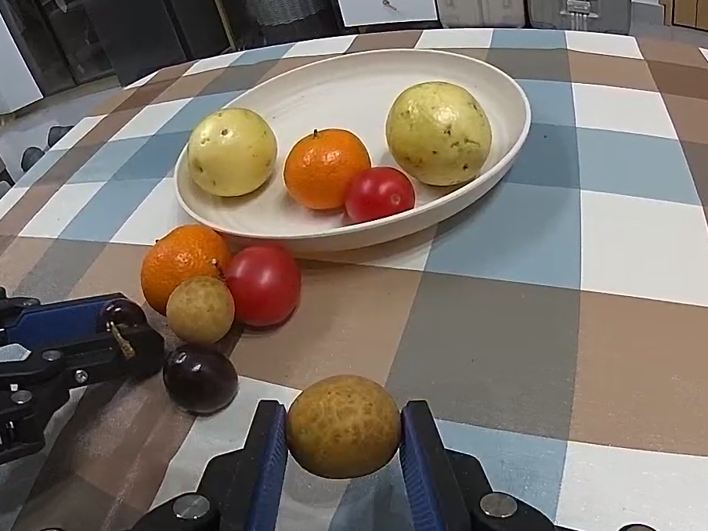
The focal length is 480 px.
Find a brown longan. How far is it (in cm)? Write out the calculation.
Position in the image: (344, 425)
Edge pixels: (343, 374), (343, 479)
Apparent span = 479 - 374 = 105 px
Physical span ≈ 2.7 cm
Depth = focal length · physical span / apparent span = 480 · 2.7 / 105 = 12.3 cm
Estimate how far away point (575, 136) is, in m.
0.266
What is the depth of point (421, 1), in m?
1.577
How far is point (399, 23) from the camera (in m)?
1.721
